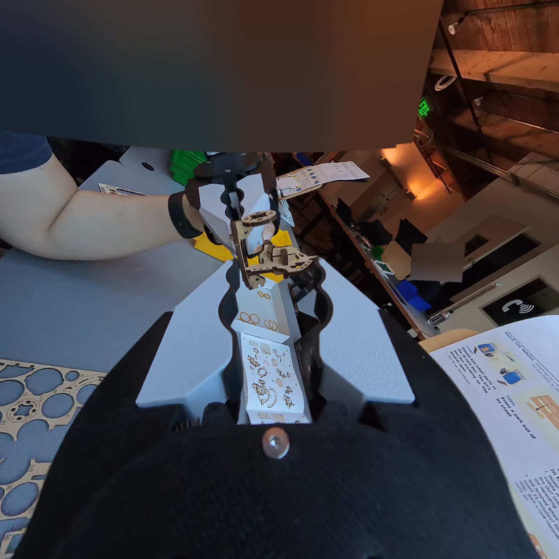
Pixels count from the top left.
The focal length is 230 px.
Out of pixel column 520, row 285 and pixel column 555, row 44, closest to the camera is pixel column 555, row 44.
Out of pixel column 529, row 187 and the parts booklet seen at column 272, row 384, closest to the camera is the parts booklet seen at column 272, row 384.
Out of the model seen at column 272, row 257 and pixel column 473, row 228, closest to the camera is the model seen at column 272, row 257.
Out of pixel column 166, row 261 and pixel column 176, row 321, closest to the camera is pixel column 176, row 321.
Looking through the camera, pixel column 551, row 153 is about 3.39 m away.
